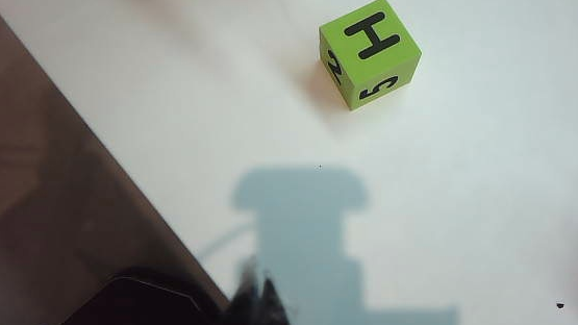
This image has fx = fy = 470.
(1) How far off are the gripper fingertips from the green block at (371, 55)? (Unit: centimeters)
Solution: 23 centimeters
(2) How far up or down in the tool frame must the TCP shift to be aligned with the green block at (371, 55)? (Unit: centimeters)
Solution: down 5 centimeters
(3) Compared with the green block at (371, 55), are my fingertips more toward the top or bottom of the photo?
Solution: bottom
